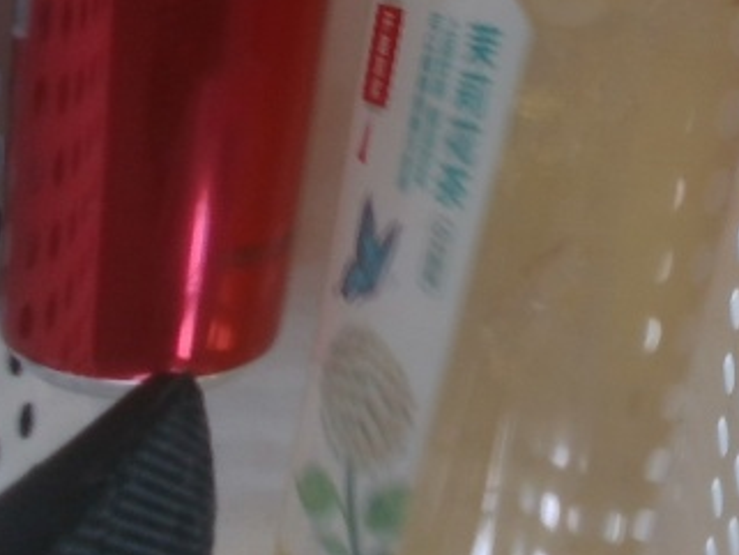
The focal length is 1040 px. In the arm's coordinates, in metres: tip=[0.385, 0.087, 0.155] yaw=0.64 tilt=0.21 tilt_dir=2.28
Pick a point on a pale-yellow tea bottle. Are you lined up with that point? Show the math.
Pale-yellow tea bottle: pixel (526, 196)
Spot straight below the gripper: (538, 292)
Offset right in the picture: about -0.001 m
Offset up in the picture: about 0.017 m
Picture right, in the arm's axes = (cos(yaw), sin(yaw)) = (cos(0.64), sin(0.64)) = (0.802, 0.597)
Picture up, in the arm's axes = (-sin(yaw), cos(yaw)) = (-0.597, 0.802)
Move = offset right * picture right + offset up * picture up = -0.001 * (0.802, 0.597) + 0.017 * (-0.597, 0.802) = (-0.011, 0.013) m
Goal = tip + move = (0.385, 0.087) + (-0.011, 0.013) = (0.374, 0.100) m
Length of the move = sqrt((-0.011)^2 + 0.013^2) = 0.017 m
Lined up (within 0.02 m)? 0.017 < 0.02, so yes
